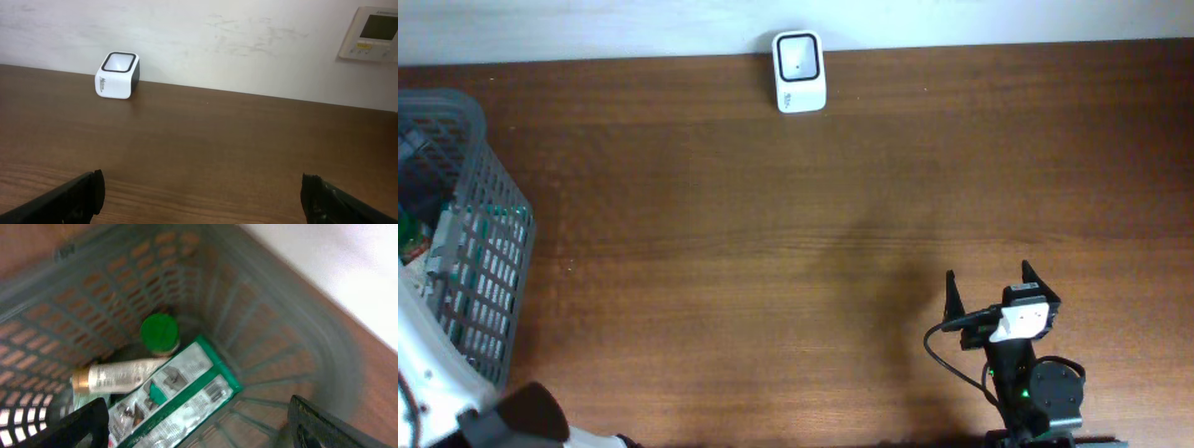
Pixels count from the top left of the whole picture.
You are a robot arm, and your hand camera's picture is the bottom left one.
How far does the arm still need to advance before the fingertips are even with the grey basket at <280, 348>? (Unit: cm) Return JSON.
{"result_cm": 14.8}

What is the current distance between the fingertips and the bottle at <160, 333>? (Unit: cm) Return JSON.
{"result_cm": 28.0}

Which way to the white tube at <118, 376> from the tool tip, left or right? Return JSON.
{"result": "left"}

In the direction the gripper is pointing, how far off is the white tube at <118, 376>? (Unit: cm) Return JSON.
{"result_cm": 22.4}

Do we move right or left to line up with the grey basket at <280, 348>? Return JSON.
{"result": "right"}

